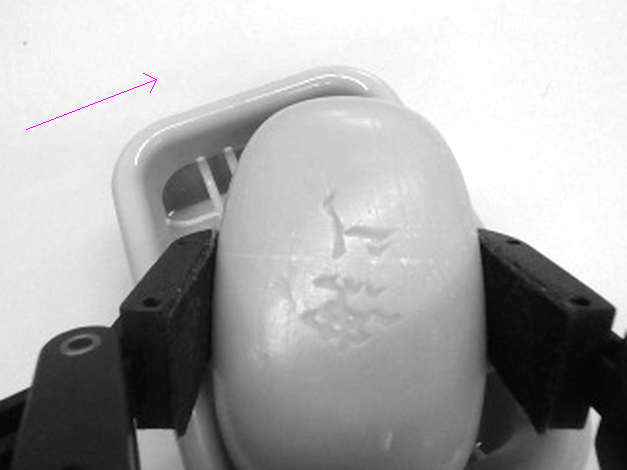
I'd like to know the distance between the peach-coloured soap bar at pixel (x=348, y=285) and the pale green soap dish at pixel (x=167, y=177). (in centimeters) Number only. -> 7.3
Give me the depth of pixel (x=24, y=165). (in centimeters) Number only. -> 15.3
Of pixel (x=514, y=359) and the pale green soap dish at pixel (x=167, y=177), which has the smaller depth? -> pixel (x=514, y=359)
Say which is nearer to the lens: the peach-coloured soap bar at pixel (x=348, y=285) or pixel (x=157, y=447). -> peach-coloured soap bar at pixel (x=348, y=285)
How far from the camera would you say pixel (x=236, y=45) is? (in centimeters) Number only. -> 17.5
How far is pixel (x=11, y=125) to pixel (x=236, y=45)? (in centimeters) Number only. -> 9.4
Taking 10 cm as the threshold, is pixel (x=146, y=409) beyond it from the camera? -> nope
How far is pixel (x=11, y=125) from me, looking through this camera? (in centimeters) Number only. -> 16.0
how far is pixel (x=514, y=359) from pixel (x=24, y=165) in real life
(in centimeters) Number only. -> 16.9
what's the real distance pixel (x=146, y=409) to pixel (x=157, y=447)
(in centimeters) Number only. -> 5.9
